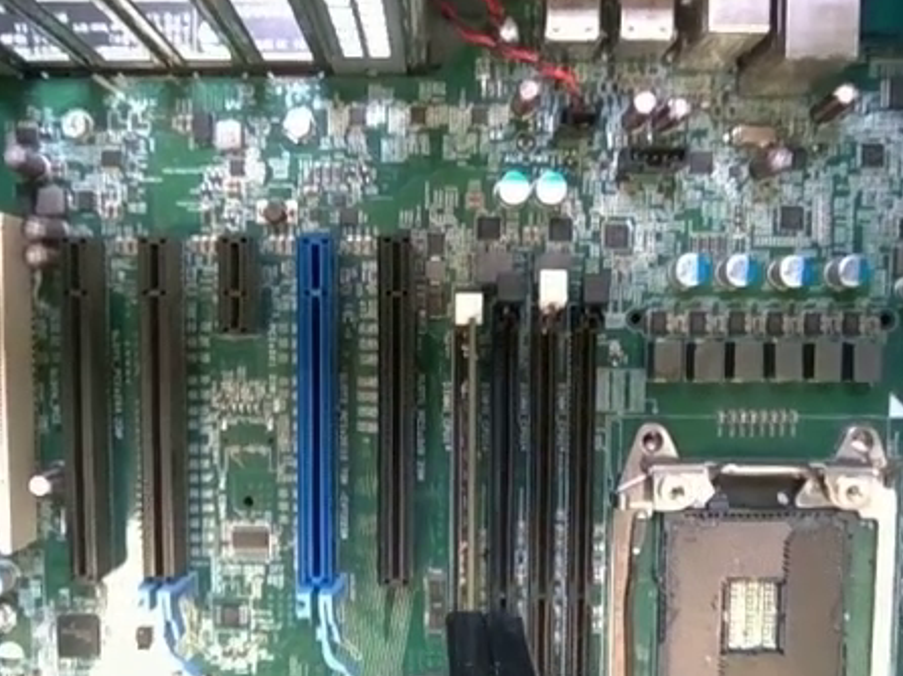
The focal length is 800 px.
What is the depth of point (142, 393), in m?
0.208
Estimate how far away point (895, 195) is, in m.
0.207
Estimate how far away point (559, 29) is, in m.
0.189
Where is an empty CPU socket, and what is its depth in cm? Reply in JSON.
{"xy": [760, 596], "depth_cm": 21.1}
